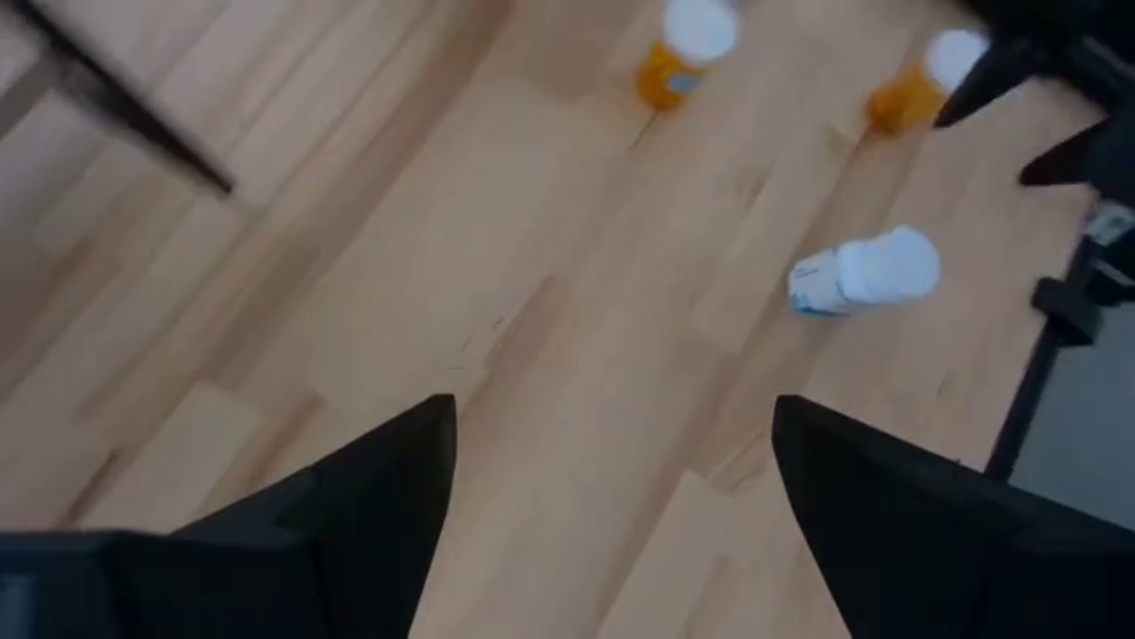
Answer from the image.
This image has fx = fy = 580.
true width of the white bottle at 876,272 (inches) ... 1.5
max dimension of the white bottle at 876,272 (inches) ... 3.5
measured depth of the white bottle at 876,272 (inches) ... 12.6
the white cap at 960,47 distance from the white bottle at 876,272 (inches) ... 7.1
